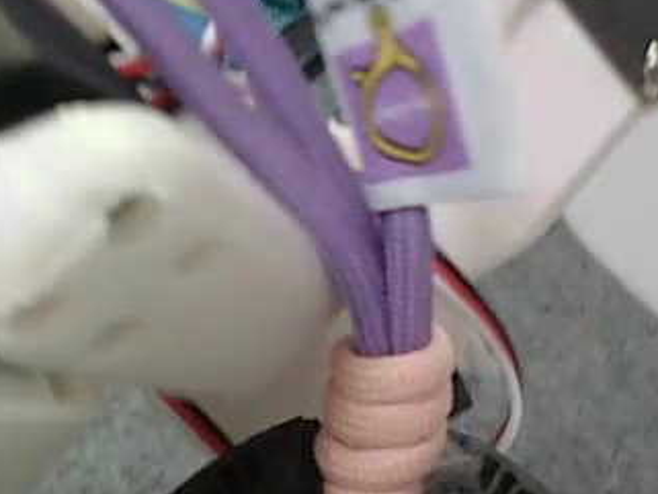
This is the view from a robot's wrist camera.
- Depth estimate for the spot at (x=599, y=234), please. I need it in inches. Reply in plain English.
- The depth of the spot at (x=599, y=234) is 19 in.
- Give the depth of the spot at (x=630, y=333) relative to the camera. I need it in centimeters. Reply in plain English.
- Looking through the camera, the spot at (x=630, y=333) is about 46 cm away.
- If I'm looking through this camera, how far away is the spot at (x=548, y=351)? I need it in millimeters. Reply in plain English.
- Measured from the camera, the spot at (x=548, y=351) is 445 mm away.
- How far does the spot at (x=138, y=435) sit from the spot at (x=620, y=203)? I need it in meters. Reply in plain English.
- The distance separating the spot at (x=620, y=203) and the spot at (x=138, y=435) is roughly 0.26 m.
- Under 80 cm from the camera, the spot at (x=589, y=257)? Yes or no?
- yes
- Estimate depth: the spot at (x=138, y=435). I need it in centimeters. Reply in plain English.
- From the lens, the spot at (x=138, y=435) is about 37 cm away.
